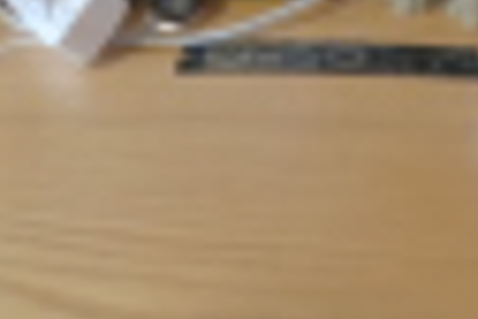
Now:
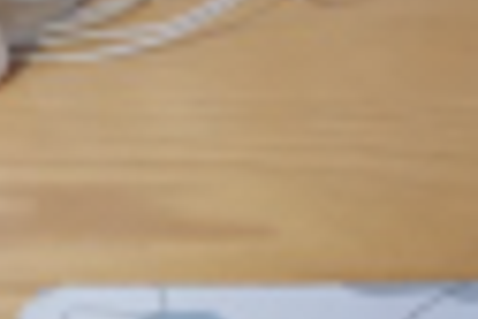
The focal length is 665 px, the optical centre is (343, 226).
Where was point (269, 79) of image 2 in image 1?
out of view
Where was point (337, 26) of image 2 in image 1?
out of view
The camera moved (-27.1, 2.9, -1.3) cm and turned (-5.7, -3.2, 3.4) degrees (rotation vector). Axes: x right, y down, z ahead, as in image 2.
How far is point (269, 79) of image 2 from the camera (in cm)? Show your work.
Same point in image 1: out of view, so can't triangulate
Depth by eye ≈ 31.2 cm
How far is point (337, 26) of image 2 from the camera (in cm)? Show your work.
Same point in image 1: out of view, so can't triangulate
Depth by eye ≈ 33.0 cm
